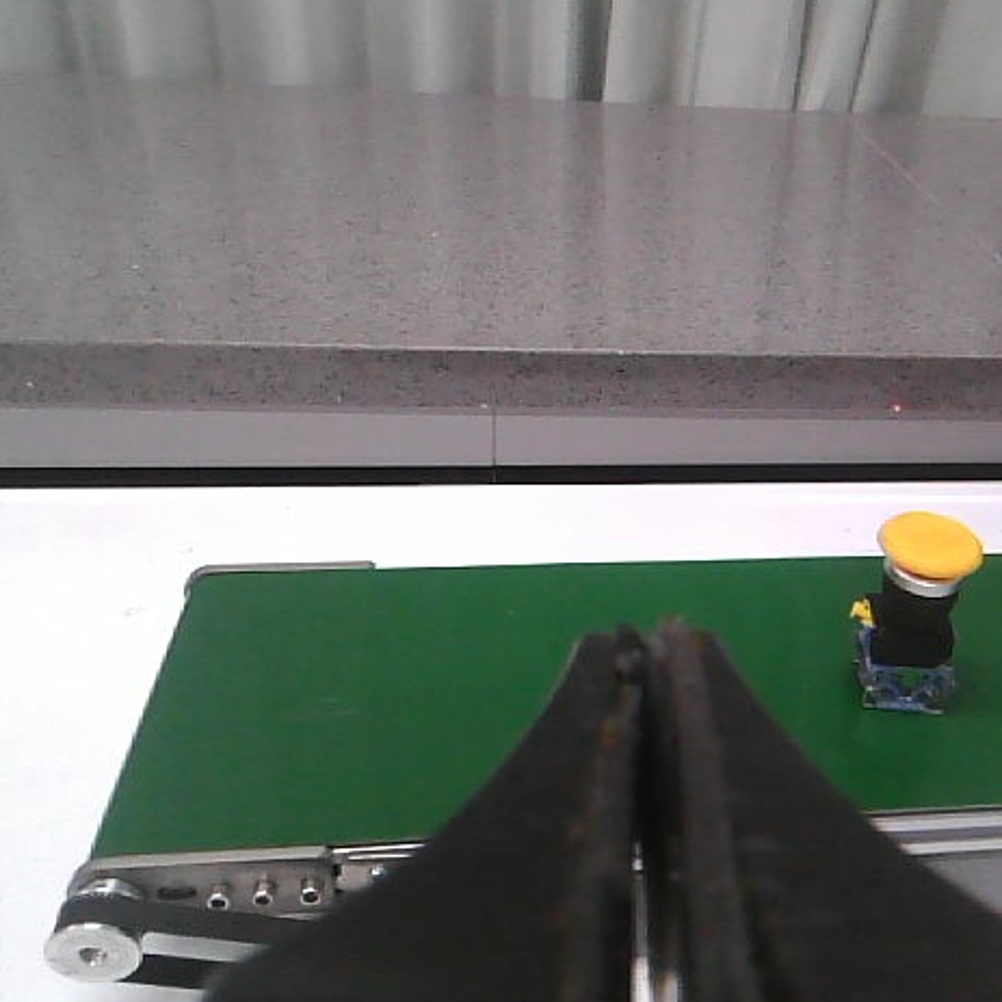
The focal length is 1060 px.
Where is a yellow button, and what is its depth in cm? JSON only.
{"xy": [929, 544], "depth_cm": 40.0}
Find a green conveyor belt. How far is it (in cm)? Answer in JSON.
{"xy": [332, 706], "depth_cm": 40.3}
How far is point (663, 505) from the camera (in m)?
0.659
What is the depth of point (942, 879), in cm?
7.0
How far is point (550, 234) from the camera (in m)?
0.792
